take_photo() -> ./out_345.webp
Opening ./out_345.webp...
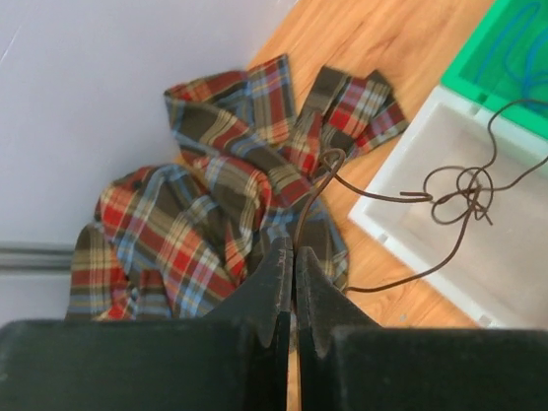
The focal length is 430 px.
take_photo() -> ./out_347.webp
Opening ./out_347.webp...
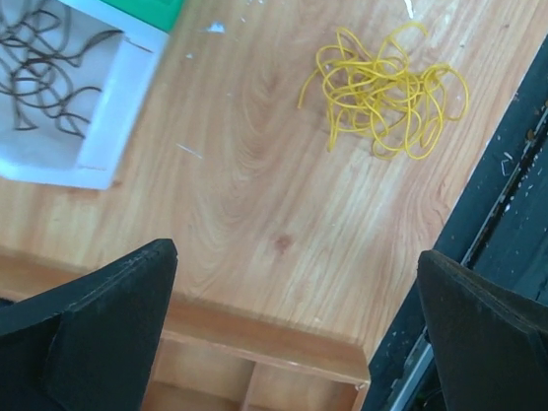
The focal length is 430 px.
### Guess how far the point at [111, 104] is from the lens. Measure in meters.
Approximately 0.290 m.

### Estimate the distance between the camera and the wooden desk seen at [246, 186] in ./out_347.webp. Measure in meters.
Around 0.342 m.

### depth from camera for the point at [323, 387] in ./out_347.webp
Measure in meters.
About 0.382 m from the camera.

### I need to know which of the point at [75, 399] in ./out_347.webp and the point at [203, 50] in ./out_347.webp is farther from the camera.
That would be the point at [203, 50] in ./out_347.webp.

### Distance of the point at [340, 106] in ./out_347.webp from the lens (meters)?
The camera is 0.322 m from the point at [340, 106] in ./out_347.webp.

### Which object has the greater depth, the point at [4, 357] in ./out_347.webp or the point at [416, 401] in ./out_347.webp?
The point at [416, 401] in ./out_347.webp is deeper.

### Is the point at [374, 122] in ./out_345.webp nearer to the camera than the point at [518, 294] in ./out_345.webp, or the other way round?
The point at [518, 294] in ./out_345.webp is in front.

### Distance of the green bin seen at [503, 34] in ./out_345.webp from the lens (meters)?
Its depth is about 0.302 m.

